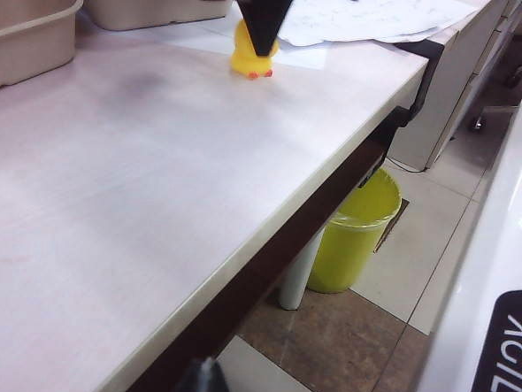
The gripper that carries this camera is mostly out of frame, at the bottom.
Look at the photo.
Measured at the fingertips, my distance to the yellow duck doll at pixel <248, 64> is 30.4 centimetres.
